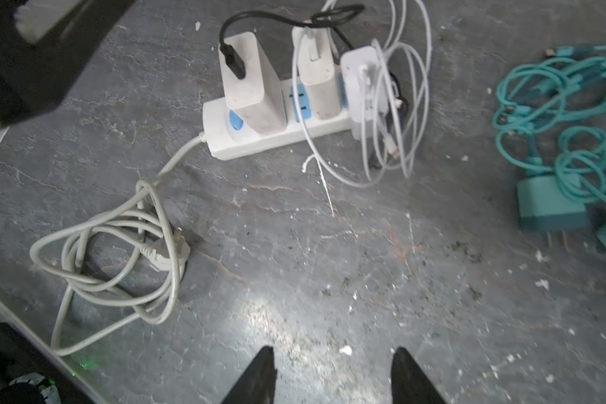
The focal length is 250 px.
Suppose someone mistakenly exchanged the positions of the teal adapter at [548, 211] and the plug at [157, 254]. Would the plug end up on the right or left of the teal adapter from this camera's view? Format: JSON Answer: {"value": "right"}
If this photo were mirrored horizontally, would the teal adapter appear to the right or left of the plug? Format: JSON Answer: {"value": "left"}
